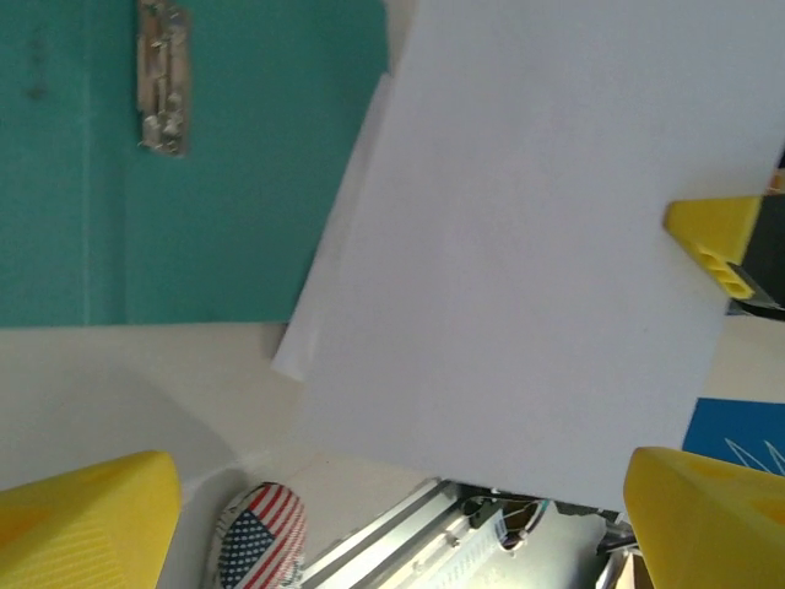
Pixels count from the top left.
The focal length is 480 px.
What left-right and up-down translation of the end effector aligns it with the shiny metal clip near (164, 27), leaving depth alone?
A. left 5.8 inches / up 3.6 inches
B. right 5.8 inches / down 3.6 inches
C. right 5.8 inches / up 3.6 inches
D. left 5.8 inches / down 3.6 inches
A
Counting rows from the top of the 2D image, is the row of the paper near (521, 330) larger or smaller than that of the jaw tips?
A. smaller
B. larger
A
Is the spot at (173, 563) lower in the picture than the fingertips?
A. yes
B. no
A
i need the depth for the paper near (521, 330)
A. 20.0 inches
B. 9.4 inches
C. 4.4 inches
B
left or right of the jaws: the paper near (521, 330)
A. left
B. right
B
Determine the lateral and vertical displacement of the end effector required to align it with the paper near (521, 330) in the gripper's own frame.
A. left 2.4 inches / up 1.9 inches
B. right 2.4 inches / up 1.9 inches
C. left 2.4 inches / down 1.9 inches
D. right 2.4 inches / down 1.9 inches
D
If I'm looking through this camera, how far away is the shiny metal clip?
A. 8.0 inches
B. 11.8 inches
B
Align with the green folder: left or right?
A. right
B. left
B
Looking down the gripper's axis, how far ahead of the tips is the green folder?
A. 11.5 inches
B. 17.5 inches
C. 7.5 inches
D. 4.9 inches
C
